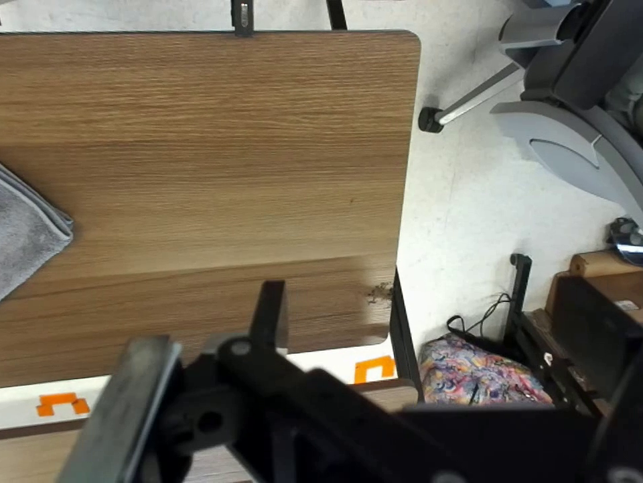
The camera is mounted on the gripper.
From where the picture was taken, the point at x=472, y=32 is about 46.6 inches away.
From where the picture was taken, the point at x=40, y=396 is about 61.6 inches away.
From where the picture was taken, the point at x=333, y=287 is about 25.7 inches away.
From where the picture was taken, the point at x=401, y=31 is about 19.5 inches away.
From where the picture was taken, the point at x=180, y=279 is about 24.2 inches away.
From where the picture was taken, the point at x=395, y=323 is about 29.2 inches away.
